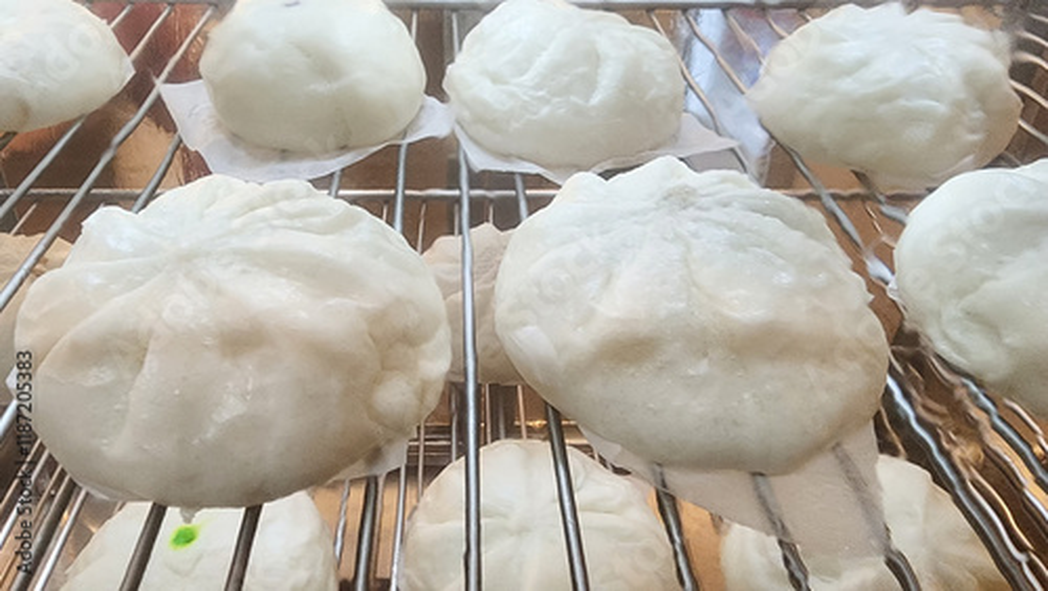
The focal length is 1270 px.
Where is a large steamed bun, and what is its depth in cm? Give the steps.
Position in the image: (233, 344)
Edge pixels: (36, 374), (443, 311)
Apparent size = sqrt((443 - 36)^2 + (374 - 311)^2) = 412 px
Actual size ≈ 9.9 cm
Distance from the camera = focal length * actual size / apparent size = 1270 * 9.9 / 412 = 30.5 cm
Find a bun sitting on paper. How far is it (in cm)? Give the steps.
Position in the image: (692, 317)
Edge pixels: (504, 258), (881, 384)
Apparent size = sqrt((881 - 504)^2 + (384 - 258)^2) = 397 px
Actual size ≈ 10.3 cm
Distance from the camera = focal length * actual size / apparent size = 1270 * 10.3 / 397 = 32.9 cm
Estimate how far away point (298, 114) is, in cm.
42.4
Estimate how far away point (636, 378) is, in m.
0.324
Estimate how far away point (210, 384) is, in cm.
29.6
